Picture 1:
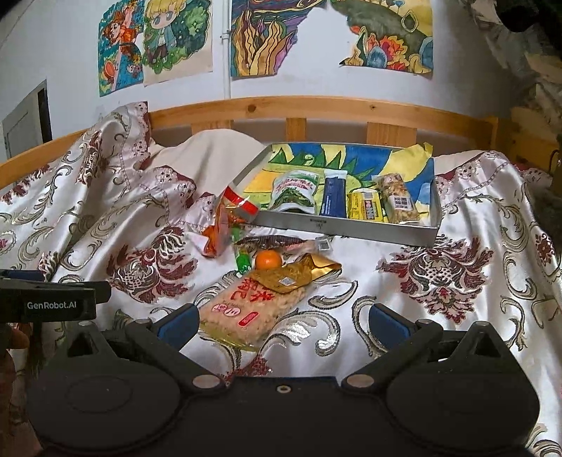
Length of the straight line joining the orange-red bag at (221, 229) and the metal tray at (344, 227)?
169 mm

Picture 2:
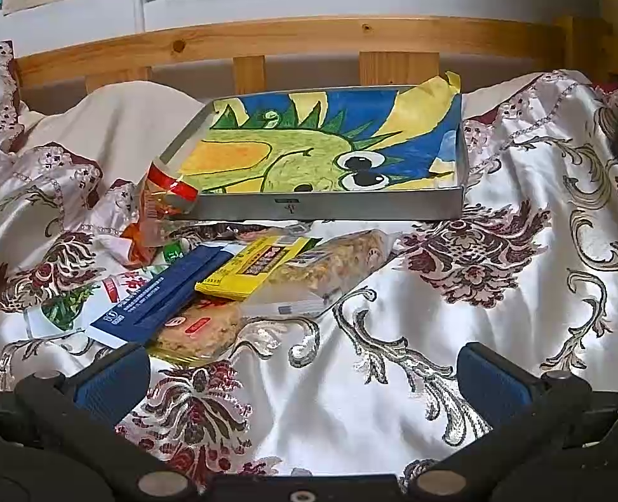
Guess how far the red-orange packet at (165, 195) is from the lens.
448 mm

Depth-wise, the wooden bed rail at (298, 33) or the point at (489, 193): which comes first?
the point at (489, 193)

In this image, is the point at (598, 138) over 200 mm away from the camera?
yes

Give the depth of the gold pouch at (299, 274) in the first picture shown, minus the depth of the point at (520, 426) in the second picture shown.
219 mm

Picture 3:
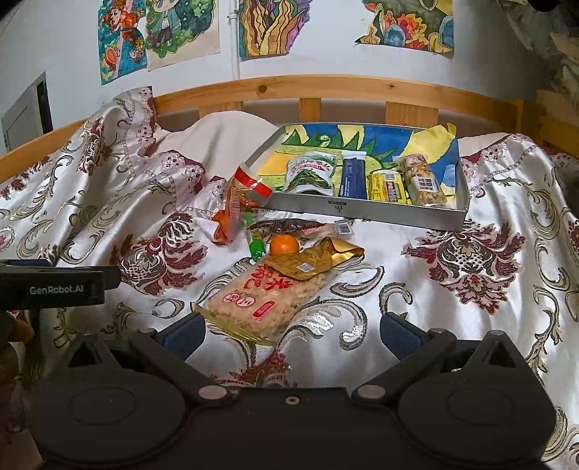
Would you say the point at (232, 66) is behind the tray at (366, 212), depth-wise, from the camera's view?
yes

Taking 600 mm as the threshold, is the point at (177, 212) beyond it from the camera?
no

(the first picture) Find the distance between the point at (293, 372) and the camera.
184 mm

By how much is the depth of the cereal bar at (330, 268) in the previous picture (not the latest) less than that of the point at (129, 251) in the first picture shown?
50 mm

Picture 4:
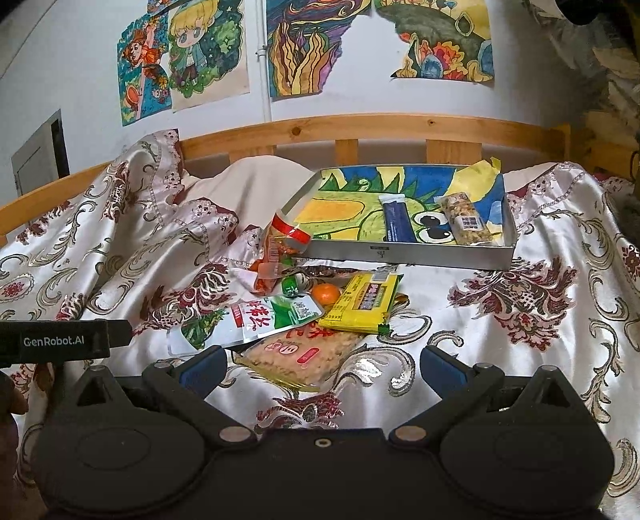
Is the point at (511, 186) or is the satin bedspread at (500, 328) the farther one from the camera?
the point at (511, 186)

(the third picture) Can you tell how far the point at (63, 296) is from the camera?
105 mm

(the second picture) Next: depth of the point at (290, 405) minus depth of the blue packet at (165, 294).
-71 mm

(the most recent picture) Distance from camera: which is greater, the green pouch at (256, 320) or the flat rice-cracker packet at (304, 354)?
the green pouch

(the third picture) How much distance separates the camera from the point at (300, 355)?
173 mm

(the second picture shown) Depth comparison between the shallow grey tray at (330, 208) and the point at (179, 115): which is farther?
the point at (179, 115)

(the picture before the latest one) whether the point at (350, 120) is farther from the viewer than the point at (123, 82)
no

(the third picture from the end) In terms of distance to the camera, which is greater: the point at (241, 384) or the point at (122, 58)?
the point at (122, 58)

